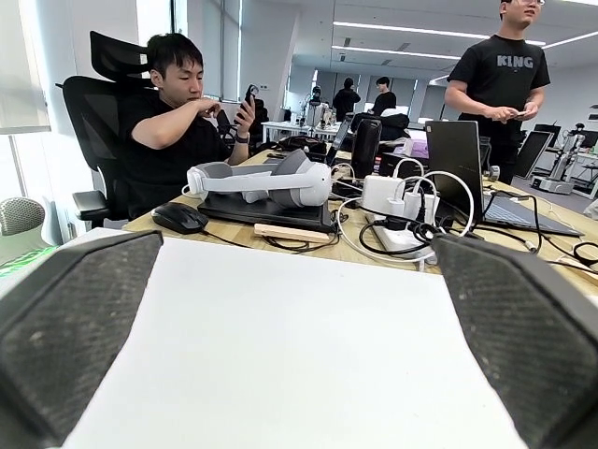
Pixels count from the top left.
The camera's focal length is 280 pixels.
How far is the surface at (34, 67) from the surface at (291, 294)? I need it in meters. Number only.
1.482
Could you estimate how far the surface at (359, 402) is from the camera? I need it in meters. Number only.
0.228
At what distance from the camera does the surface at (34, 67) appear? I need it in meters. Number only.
1.106
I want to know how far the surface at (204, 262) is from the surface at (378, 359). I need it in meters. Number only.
0.262
